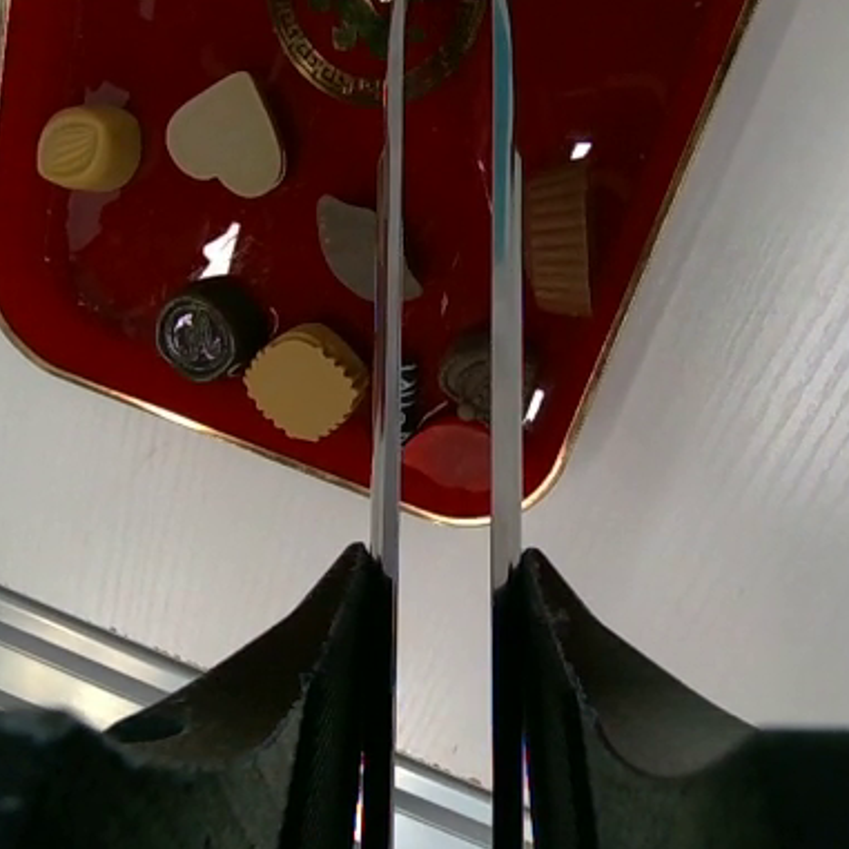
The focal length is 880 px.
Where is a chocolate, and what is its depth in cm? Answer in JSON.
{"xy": [230, 132], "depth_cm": 21.5}
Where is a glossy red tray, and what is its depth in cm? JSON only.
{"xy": [105, 23], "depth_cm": 22.3}
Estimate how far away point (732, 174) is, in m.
0.213
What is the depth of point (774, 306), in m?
0.222
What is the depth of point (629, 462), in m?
0.244
